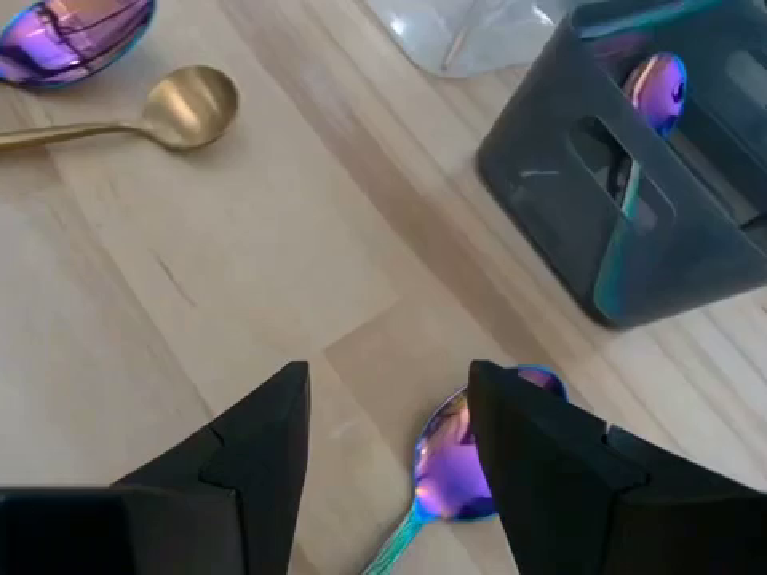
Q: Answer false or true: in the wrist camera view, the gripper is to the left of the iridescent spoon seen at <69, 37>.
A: false
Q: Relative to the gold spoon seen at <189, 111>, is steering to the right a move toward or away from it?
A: away from
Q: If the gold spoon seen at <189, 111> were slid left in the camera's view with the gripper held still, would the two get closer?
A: no
